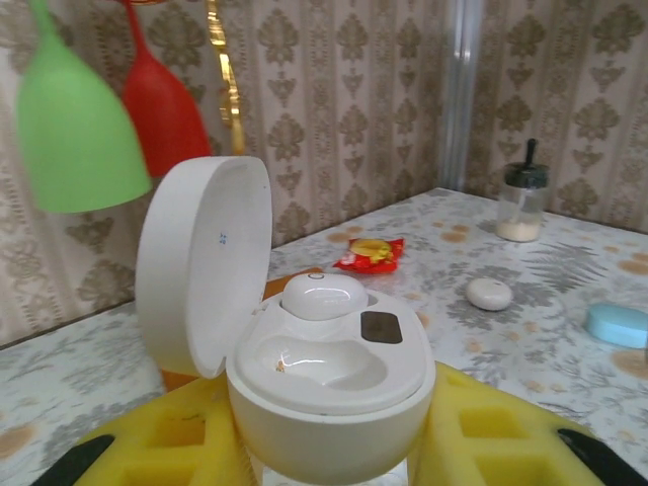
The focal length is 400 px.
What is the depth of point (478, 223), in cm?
67.8
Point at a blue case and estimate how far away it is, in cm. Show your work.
Location: (618, 324)
Edge pixels: (614, 344), (621, 306)
Size in pixels = √((621 - 614)² + (344 - 306)²) = 39 px
Actual size ≈ 3.9 cm
Depth = focal length · actual size / size in pixels = 400 · 3.9 / 39 = 40.0 cm
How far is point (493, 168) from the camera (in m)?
0.823
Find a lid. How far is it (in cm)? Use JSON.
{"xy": [204, 263], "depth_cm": 7.9}
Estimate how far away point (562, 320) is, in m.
0.421
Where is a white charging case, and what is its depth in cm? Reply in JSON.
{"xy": [334, 400], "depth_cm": 5.9}
